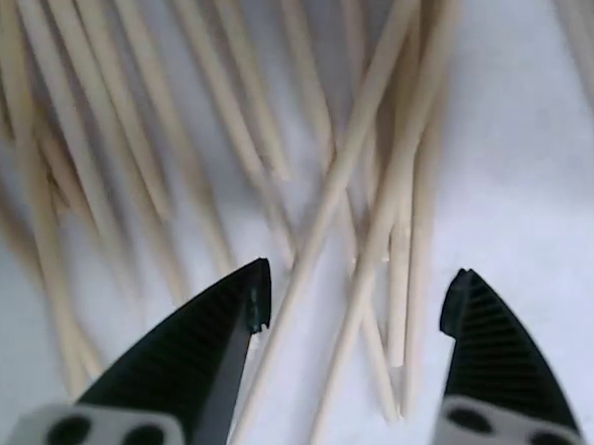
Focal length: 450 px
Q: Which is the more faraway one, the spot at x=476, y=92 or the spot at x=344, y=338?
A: The spot at x=344, y=338.
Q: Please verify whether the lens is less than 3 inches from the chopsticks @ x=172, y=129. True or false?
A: False.
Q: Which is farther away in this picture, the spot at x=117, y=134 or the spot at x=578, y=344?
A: The spot at x=578, y=344.
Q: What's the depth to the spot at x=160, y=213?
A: Roughly 5 inches.
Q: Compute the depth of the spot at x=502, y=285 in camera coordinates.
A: Roughly 6 inches.
